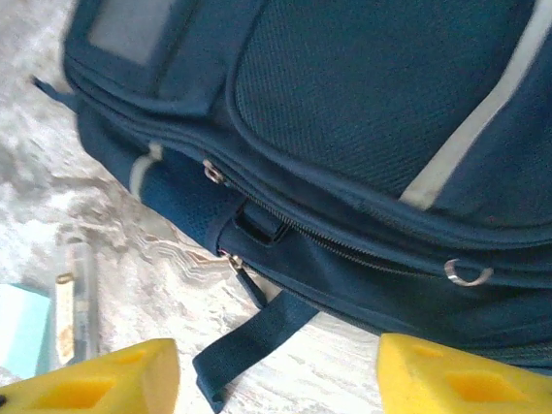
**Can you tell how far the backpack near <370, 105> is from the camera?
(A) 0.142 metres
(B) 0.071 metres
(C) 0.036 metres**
A

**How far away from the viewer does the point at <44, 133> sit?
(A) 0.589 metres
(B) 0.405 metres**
B

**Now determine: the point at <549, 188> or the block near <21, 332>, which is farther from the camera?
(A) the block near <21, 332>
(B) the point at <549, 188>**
A

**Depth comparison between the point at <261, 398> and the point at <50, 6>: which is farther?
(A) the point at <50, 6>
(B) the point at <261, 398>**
A

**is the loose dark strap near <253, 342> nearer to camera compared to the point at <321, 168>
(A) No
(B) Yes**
A

